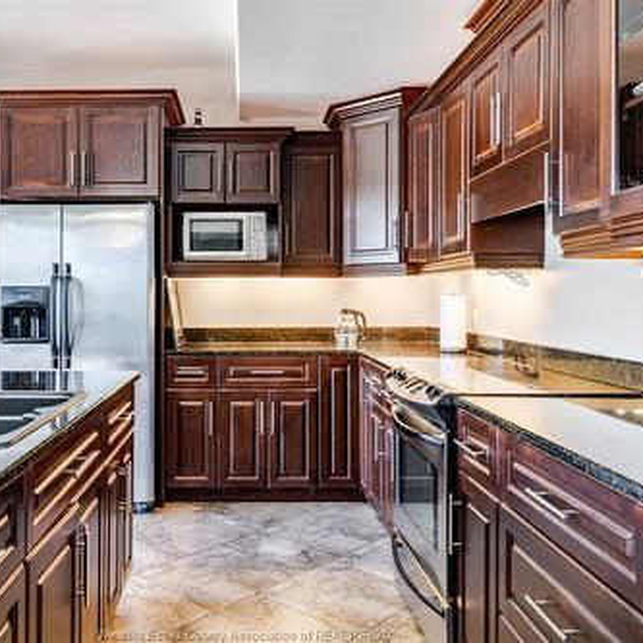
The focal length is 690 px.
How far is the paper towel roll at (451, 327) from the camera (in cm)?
399.6
